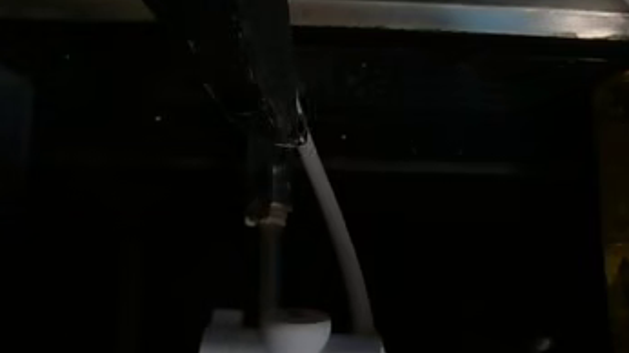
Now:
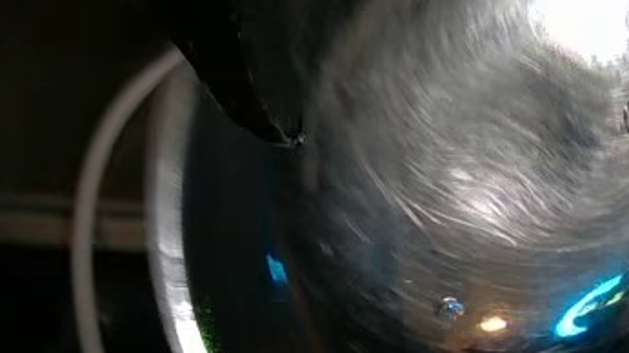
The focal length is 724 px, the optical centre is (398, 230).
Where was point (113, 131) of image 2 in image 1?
out of view
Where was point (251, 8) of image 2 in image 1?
on the gripper
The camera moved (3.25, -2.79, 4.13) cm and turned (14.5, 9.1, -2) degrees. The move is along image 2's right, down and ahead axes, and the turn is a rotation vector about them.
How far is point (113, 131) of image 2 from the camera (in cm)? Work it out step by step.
Match in image 1: out of view, so can't triangulate
Depth by eye ≈ 43.9 cm
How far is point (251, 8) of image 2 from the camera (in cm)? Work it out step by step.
Match in image 1: it moves with the camera, so can't triangulate
Depth by eye ≈ 8.0 cm
